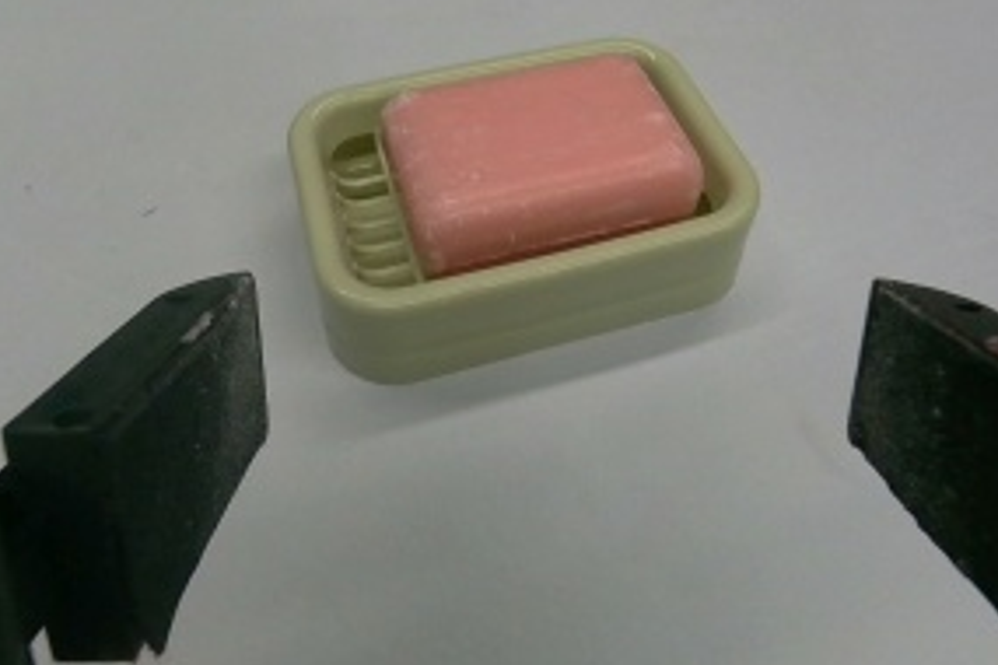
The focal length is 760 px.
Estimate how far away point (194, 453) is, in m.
0.08
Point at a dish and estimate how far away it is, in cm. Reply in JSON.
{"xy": [513, 302], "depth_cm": 19.2}
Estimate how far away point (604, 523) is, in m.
0.18
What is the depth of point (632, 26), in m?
0.30
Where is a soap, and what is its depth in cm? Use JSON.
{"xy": [541, 162], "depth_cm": 19.3}
